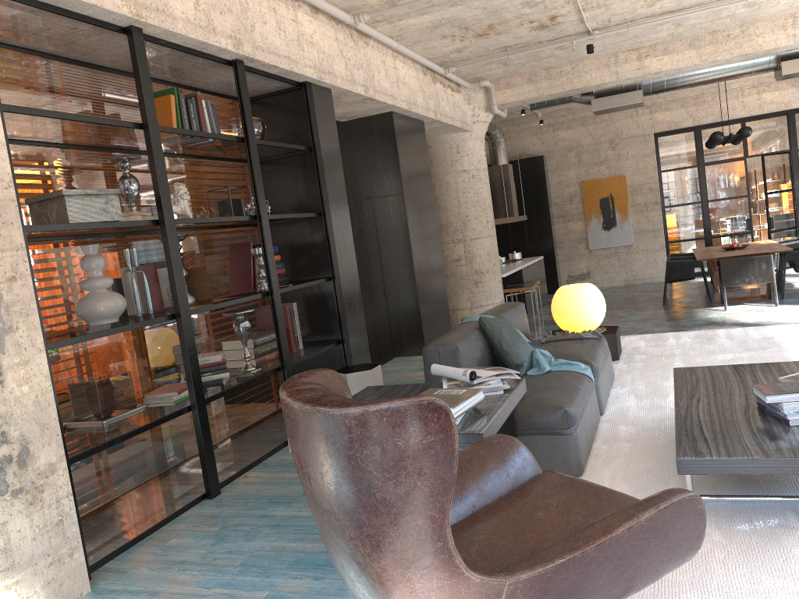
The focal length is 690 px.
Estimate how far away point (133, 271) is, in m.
4.021
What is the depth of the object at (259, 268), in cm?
483.4
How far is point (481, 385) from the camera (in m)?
3.100
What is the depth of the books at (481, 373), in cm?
317.2
